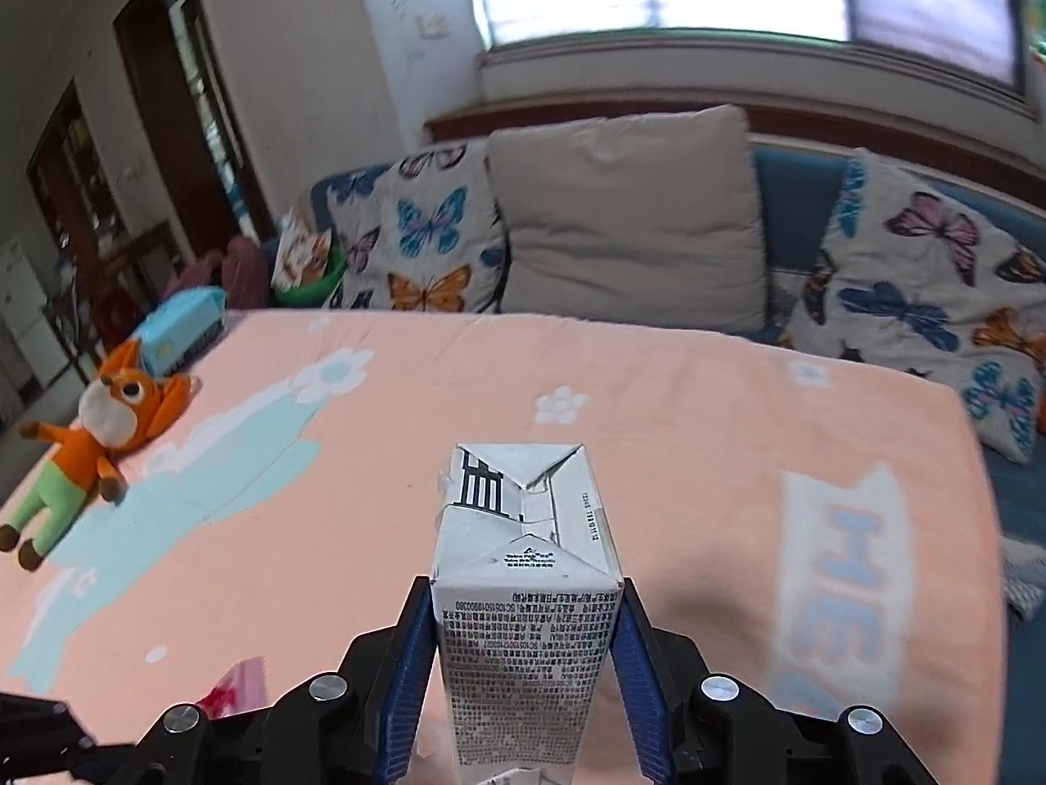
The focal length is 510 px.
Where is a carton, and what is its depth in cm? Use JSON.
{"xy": [519, 673], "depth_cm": 11.8}
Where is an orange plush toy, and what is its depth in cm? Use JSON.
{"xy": [101, 444], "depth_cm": 45.3}
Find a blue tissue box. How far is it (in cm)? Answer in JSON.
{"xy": [179, 337], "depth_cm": 58.5}
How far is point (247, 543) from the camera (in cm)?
35.9
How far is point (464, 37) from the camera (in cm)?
136.9
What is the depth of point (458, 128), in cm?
135.3
